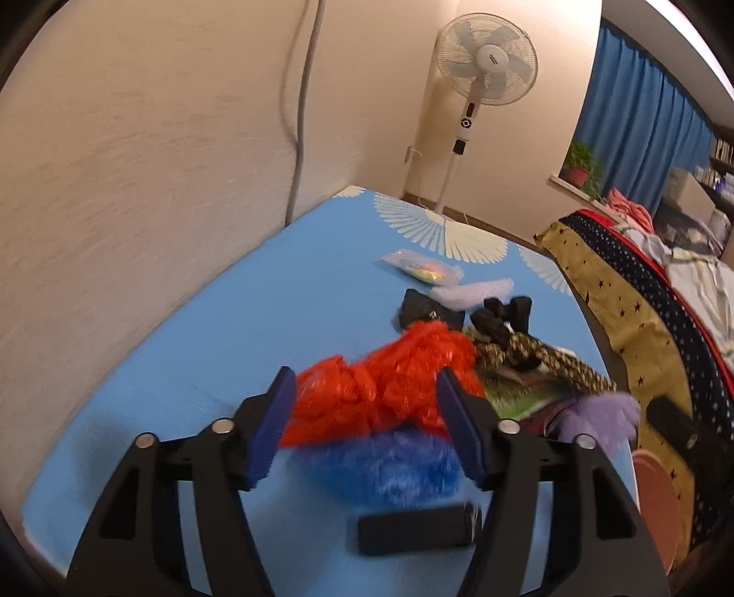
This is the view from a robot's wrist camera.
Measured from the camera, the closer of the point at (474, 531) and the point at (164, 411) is the point at (474, 531).
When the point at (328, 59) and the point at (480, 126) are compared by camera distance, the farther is the point at (480, 126).
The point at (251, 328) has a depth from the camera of 21.1 cm.
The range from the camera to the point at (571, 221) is 86.4 cm.
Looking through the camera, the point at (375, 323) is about 25.5 cm away.
